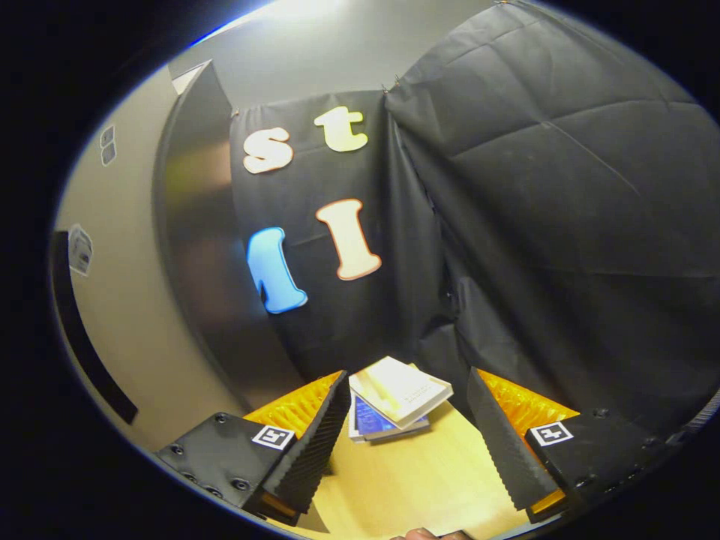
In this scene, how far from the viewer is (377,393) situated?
520 mm

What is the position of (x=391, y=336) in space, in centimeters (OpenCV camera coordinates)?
(11.3, 28.9, 87.6)

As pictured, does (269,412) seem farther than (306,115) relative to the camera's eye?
No

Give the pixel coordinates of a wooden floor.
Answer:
(413, 480)

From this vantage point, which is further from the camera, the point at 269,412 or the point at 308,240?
the point at 308,240

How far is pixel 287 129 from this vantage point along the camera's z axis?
78.5cm

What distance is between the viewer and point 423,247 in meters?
0.851

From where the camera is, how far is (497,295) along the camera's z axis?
0.652 metres

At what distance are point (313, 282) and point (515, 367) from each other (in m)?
0.764

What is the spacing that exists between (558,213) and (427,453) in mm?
677

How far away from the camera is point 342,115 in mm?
835

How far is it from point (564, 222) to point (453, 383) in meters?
0.782

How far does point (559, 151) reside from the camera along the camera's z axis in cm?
29.7

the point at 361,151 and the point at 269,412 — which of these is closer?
the point at 269,412

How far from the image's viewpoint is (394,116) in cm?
83.5

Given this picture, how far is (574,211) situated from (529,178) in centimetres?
13.8

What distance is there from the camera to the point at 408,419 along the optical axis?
418 mm

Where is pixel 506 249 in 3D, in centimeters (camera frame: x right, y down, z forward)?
(39.2, -6.7, 55.3)
